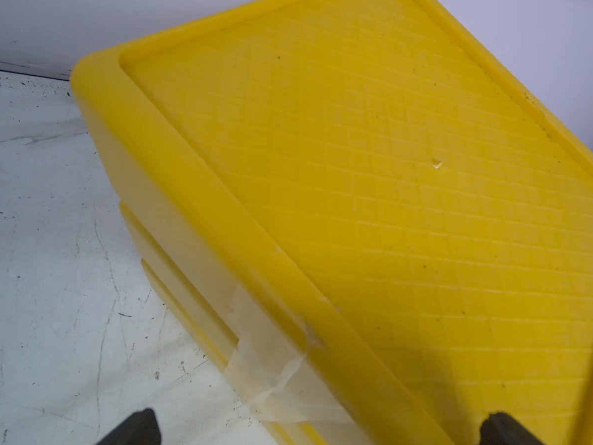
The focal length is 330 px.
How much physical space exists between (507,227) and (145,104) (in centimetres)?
14.3

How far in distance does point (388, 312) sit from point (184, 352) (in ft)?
0.772

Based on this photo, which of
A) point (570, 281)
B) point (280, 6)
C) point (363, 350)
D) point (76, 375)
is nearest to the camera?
point (363, 350)

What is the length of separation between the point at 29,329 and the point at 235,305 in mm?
249

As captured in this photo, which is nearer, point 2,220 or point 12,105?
point 2,220

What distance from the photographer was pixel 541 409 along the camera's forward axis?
10.2cm

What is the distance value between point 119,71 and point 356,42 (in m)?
0.101

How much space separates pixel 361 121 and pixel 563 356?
0.114m

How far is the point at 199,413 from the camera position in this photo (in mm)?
271

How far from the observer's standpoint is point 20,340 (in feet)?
0.878

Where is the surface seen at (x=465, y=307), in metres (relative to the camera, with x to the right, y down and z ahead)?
(0.060, 0.028, 0.112)

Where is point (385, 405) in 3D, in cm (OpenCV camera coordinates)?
(2.4, 4.7, 8.7)

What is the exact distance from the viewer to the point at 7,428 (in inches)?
9.54

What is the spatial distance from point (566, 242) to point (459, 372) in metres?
0.085

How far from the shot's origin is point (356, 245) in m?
0.112

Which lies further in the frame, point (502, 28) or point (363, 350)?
point (502, 28)

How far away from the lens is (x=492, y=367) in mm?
104

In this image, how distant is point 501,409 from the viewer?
0.324ft

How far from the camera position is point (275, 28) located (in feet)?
0.487

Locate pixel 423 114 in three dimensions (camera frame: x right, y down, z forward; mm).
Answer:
(58, -45, 150)

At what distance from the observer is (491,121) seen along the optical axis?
0.161 m

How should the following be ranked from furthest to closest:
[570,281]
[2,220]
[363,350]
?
[2,220] → [570,281] → [363,350]

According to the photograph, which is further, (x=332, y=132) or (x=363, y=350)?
(x=332, y=132)
